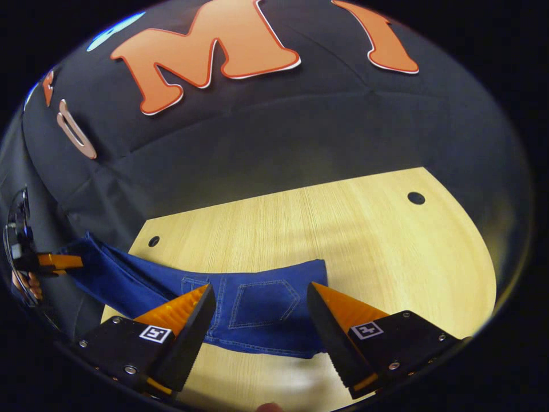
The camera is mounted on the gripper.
Relative to the camera, the surface at x=281, y=151 sits at a depth of forty-five centimetres.
Relative to the camera, the surface at x=385, y=112 sits at a depth of thirty-four centimetres.
Relative to the camera, the surface at x=324, y=201 sits at a depth of fifty-three centimetres.
Relative to the camera, the surface at x=333, y=181 sits at a depth of fifty-five centimetres.
Relative to the camera, the surface at x=344, y=238 sits at a depth of forty-two centimetres.
Relative to the camera, the surface at x=134, y=197 sits at a depth of fifty-four centimetres.
The real-world distance between the surface at x=333, y=181 and the surface at x=134, y=197 is approximately seventy-one centimetres.
Measured in 3D, the distance from the surface at x=281, y=151 to the surface at x=344, y=238 is twenty-nine centimetres.
